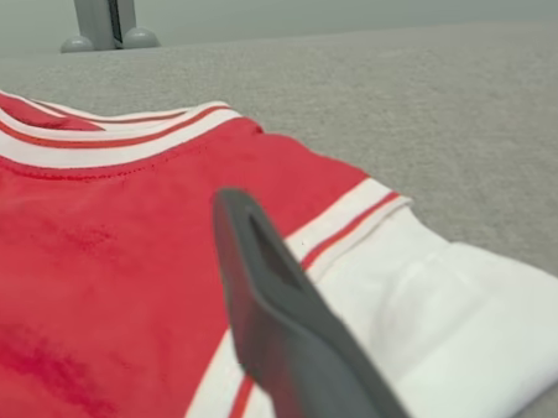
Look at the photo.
How far away does the spot at (137, 106) sit from the point where this was shot?
Answer: 292 mm.
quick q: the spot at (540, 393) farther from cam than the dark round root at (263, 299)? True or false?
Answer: Dark round root not found.
how far away is the collar at (79, 142) from the camera in this shot
Answer: 245 mm.
